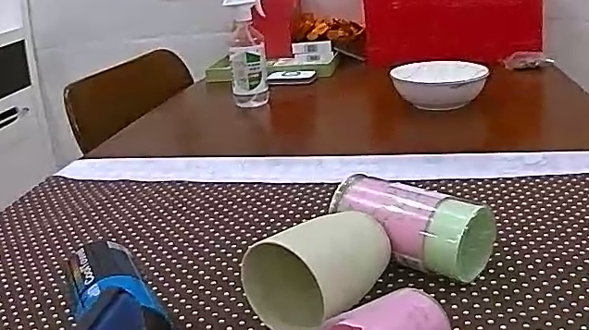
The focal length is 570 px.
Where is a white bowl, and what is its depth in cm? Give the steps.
Location: (439, 84)
Endpoints: (393, 86), (483, 86)
Span in pixels = 483 - 393 = 90 px
Physical span ~ 14.9 cm
Depth = focal length * physical span / span in pixels = 570 * 14.9 / 90 = 94.4 cm
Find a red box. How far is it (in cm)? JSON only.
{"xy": [453, 19], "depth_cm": 126.1}
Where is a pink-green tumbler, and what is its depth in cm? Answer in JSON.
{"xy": [416, 223], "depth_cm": 45.3}
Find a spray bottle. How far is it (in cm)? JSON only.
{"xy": [249, 66], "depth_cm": 101.4}
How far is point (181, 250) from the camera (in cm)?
53.2
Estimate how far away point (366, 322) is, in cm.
32.4
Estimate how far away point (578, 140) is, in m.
0.768
